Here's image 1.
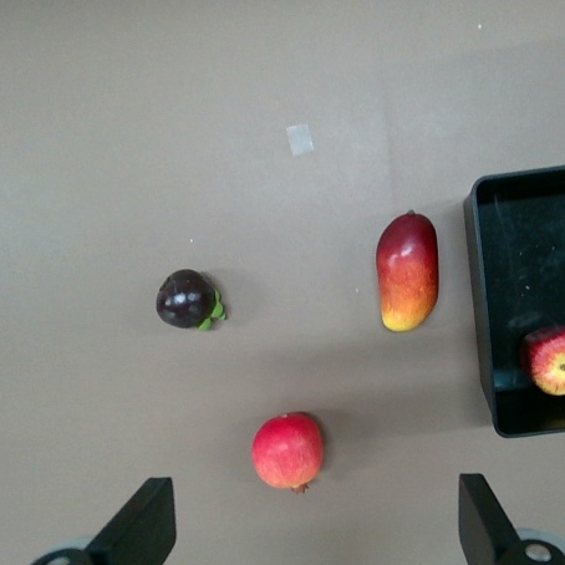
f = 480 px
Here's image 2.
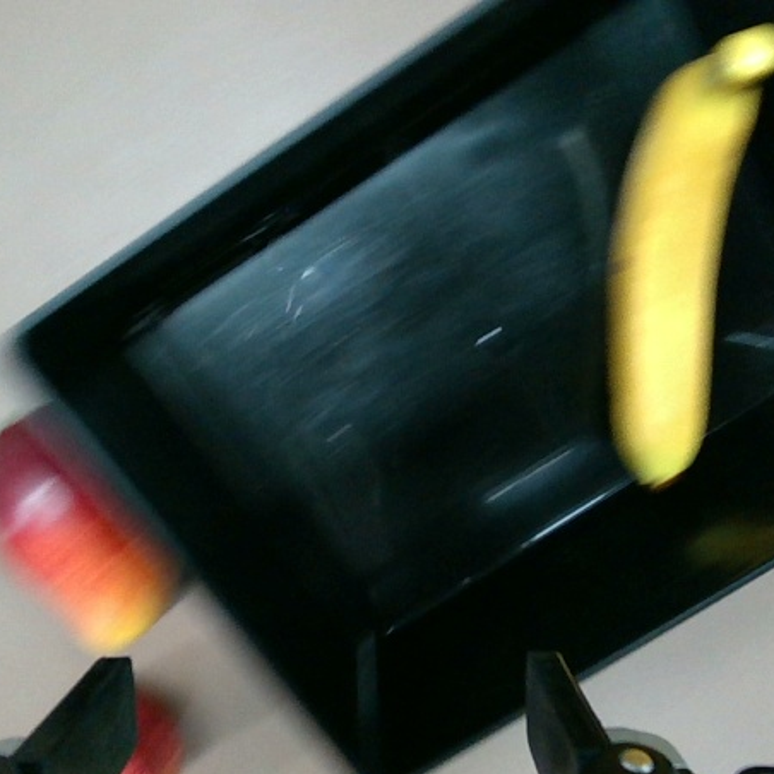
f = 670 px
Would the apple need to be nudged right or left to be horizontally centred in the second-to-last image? left
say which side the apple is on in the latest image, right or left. left
